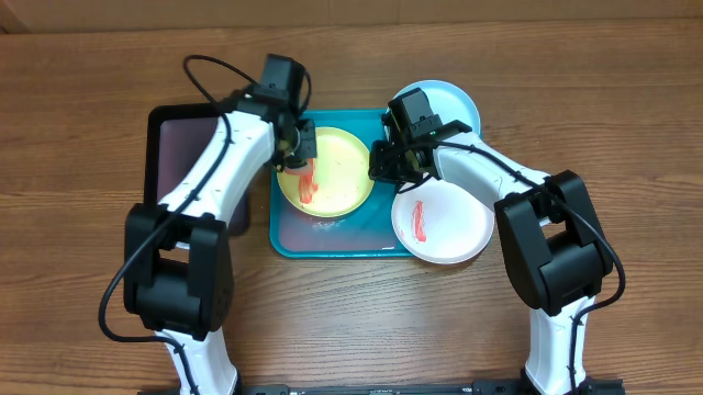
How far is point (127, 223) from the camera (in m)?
0.468
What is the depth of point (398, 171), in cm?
84.4
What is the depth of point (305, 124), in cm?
80.5
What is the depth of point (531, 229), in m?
0.509
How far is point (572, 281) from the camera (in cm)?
51.8
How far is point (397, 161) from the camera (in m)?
0.832
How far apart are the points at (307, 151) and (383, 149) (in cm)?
14.1
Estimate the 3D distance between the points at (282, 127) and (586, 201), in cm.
36.2
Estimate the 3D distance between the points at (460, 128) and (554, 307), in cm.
27.7
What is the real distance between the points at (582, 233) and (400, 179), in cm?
39.0
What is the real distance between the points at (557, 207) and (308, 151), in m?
0.395
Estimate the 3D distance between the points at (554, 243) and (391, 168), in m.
0.364
